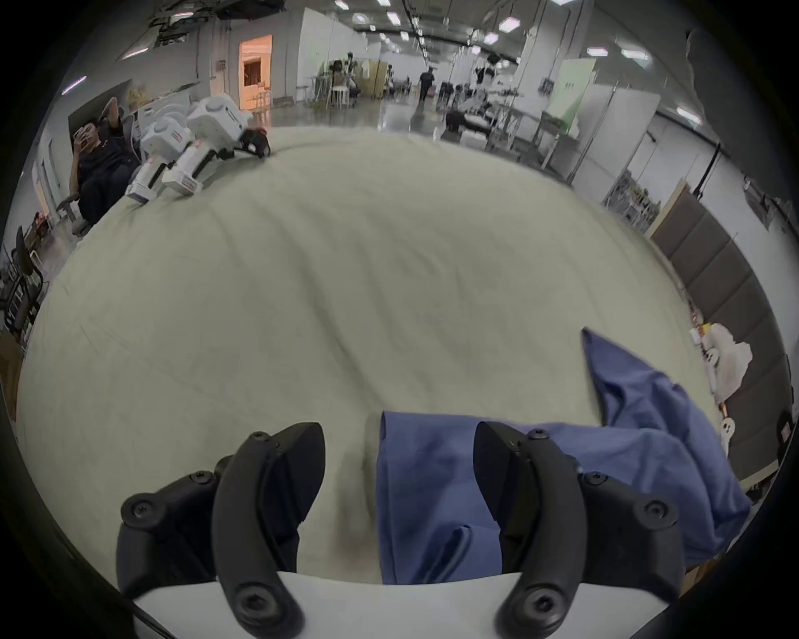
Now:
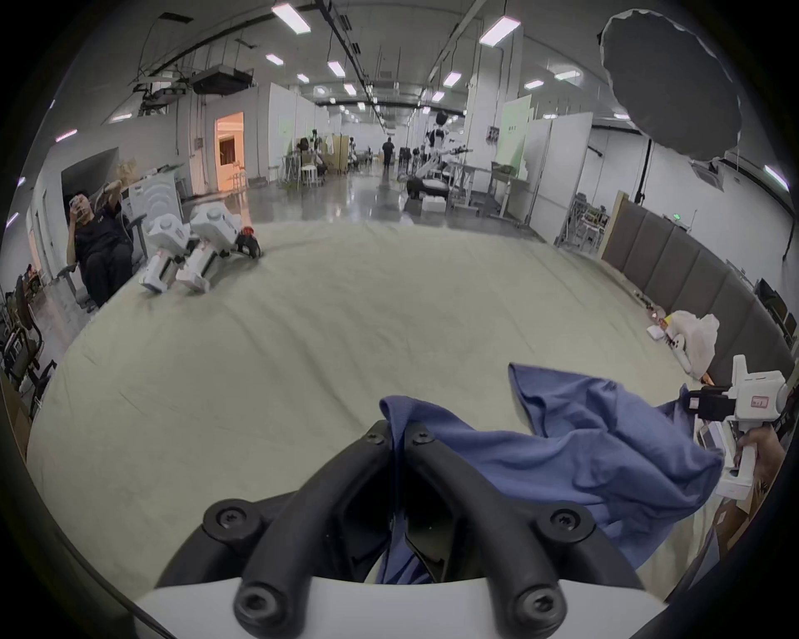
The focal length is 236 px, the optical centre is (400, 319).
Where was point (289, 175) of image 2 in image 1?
[318, 96]
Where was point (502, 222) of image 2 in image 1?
[543, 175]
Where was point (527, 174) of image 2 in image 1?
[578, 133]
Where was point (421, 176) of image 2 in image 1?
[463, 110]
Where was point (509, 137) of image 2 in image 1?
[565, 93]
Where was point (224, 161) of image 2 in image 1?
[248, 82]
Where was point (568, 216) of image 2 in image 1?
[614, 186]
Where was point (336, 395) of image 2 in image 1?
[340, 336]
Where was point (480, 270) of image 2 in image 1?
[538, 206]
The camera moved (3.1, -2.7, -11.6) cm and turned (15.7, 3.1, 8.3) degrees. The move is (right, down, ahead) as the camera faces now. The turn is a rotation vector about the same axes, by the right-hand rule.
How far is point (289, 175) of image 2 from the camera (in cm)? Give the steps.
Same point in image 1: (318, 96)
Lens distortion: too large to triangulate
Depth by eye: about 472.6 cm
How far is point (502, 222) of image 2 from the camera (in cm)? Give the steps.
Same point in image 1: (543, 175)
Lens distortion: too large to triangulate
Depth by eye: about 320.2 cm
